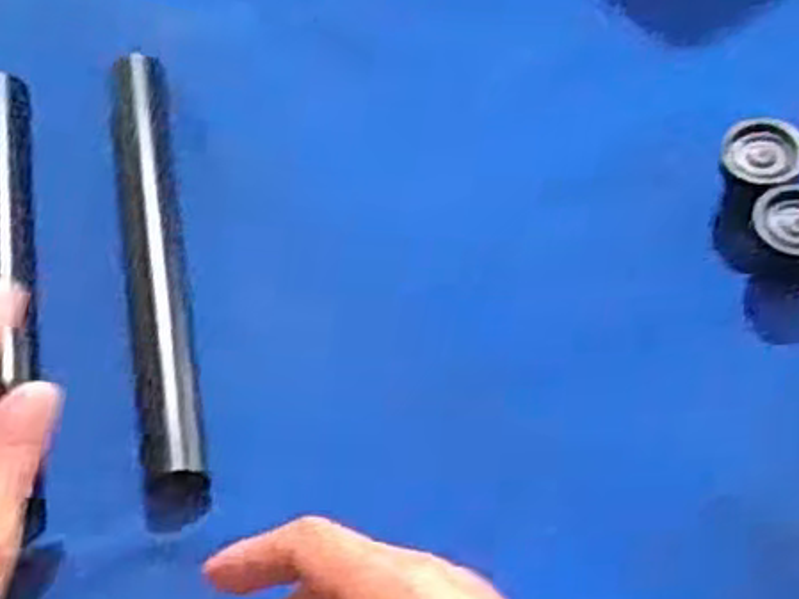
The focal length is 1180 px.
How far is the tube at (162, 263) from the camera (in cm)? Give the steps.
Endpoints: (132, 52), (180, 528)
True size: about 20.9 cm
Size in pixels = sqrt((180 - 132)^2 + (528 - 52)^2) = 478 px
Depth = focal length * true size / size in pixels = 1180 * 20.9 / 478 = 51.6 cm
